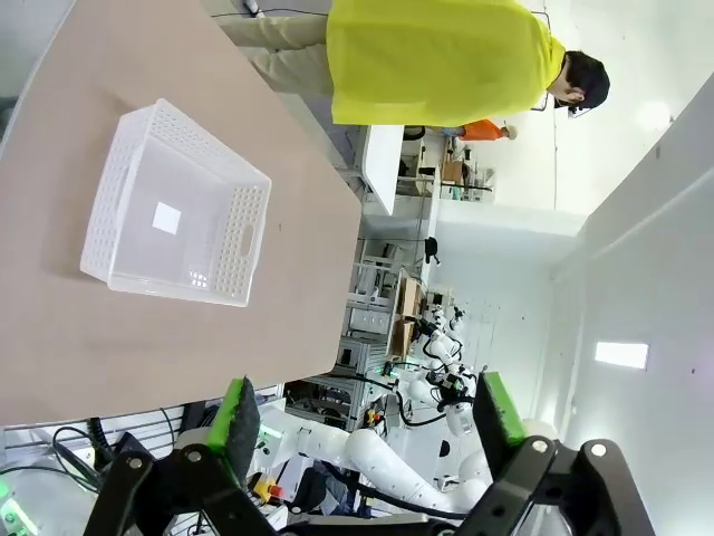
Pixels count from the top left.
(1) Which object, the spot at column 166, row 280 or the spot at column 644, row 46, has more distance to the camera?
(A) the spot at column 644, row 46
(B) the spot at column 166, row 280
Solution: (A) the spot at column 644, row 46
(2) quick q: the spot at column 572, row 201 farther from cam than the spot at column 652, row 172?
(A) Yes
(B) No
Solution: (A) Yes
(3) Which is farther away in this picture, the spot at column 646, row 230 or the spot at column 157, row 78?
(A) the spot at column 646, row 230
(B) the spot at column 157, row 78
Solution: (A) the spot at column 646, row 230
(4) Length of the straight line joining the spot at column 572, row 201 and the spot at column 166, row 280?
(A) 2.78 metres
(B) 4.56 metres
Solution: (B) 4.56 metres
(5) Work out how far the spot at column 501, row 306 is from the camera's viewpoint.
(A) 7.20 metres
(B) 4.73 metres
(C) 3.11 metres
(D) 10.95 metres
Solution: (B) 4.73 metres
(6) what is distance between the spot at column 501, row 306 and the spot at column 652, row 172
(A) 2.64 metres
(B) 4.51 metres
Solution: (A) 2.64 metres
